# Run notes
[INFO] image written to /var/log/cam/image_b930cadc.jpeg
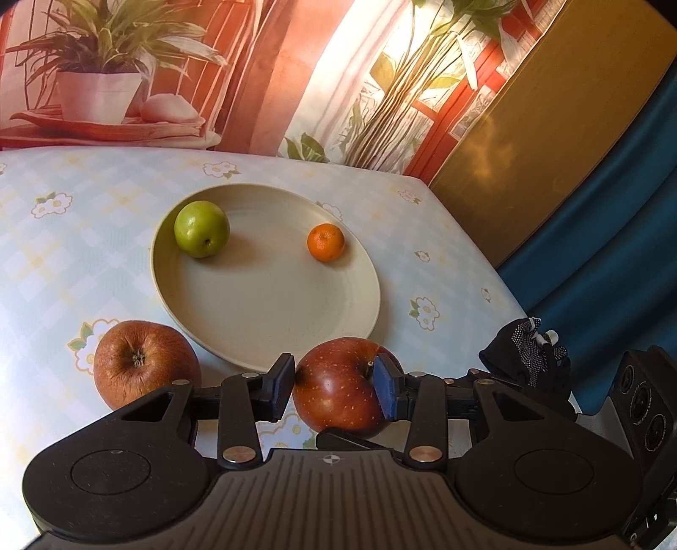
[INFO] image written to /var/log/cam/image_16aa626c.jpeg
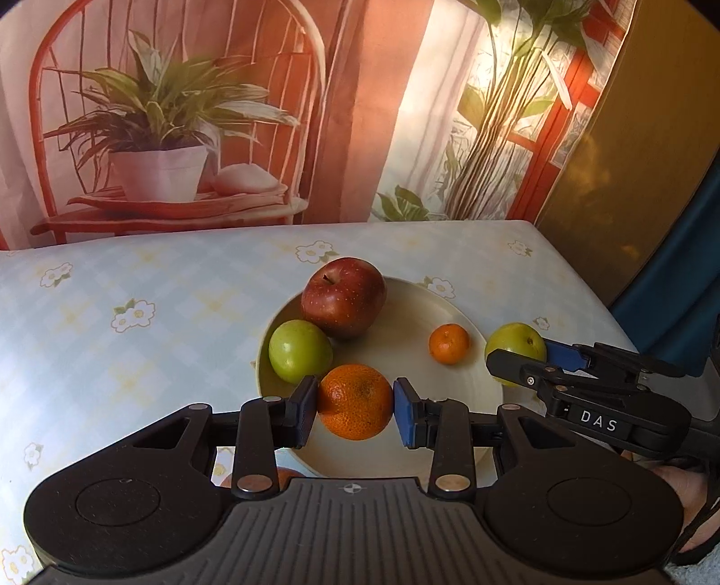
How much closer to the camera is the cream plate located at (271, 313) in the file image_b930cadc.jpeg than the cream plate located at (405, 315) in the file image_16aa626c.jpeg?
2.4 inches

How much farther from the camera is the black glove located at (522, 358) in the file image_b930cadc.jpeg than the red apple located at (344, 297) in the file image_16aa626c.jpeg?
3.4 inches

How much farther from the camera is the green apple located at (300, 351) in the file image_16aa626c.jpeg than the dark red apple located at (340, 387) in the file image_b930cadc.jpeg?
3.3 inches

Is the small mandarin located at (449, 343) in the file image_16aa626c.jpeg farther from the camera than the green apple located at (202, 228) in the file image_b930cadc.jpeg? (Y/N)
Y

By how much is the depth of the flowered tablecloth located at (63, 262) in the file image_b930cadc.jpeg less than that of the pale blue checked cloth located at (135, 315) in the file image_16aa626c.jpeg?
2.9 inches

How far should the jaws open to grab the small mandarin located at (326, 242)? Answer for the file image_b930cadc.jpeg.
1.4 inches

